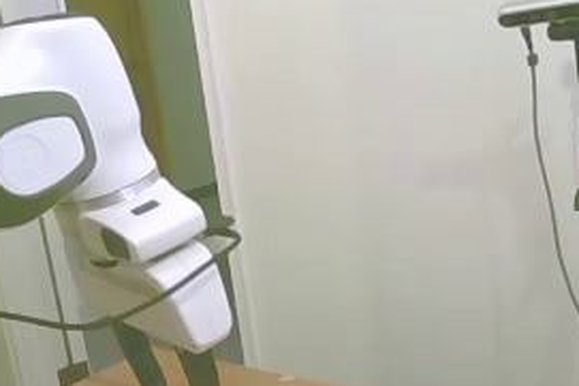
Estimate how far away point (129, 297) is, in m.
0.68
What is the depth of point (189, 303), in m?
0.61
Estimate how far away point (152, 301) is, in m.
0.65
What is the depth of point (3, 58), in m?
0.57
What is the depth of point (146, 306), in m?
0.66
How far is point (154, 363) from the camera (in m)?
0.76
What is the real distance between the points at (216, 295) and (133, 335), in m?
0.15
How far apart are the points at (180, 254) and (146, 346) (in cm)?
16.8
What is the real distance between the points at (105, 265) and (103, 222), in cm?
5.4
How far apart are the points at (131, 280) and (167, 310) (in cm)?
5.3
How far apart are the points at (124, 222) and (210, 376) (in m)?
0.15
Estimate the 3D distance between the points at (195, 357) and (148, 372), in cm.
10.7
